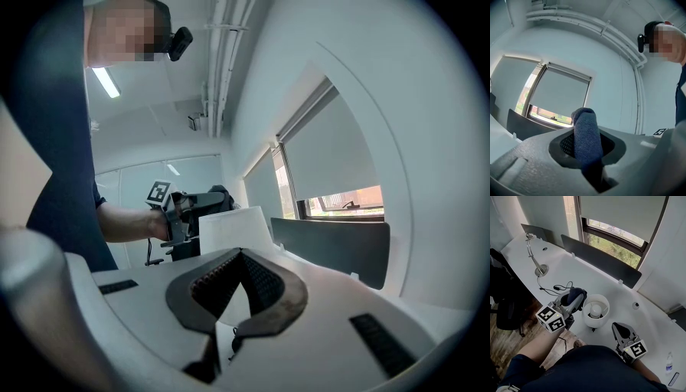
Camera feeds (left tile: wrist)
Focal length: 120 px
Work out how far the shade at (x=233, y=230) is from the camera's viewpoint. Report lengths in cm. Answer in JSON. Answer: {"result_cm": 14.7}
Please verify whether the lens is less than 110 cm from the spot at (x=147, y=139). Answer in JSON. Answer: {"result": false}
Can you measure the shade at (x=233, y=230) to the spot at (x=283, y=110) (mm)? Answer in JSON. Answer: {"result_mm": 957}
